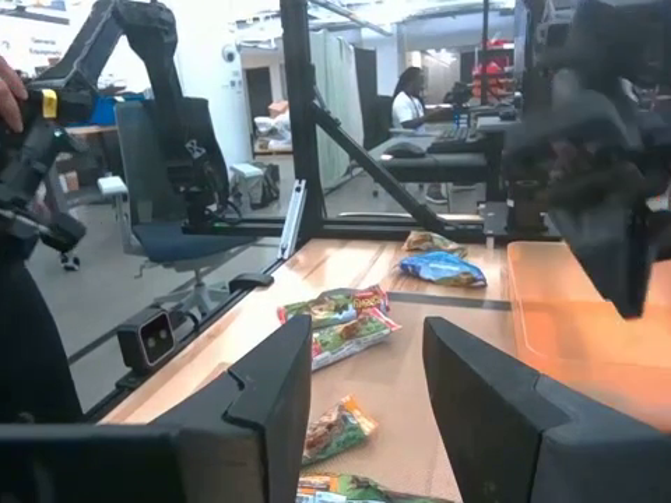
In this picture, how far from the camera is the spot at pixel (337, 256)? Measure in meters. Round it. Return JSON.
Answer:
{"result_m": 0.73}
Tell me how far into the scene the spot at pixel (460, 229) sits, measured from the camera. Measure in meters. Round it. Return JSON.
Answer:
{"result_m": 0.74}
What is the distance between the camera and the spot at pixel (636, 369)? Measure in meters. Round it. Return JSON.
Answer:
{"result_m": 0.29}
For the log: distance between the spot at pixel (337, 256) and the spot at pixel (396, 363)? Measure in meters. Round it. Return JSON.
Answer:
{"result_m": 0.32}
